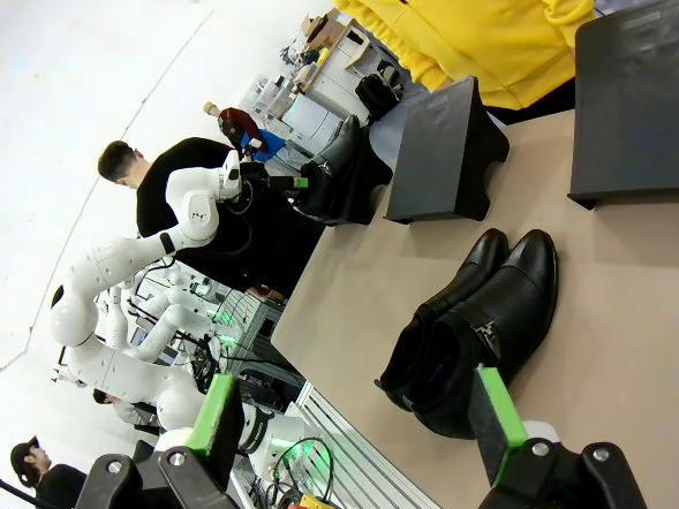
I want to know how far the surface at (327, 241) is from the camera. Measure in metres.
1.203
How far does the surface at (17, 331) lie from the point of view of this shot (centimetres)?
391.4
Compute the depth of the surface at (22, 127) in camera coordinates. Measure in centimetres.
357.9
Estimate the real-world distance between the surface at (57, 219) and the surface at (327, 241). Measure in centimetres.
430.8
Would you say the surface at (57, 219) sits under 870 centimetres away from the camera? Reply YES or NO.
YES
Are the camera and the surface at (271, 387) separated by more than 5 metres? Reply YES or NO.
NO
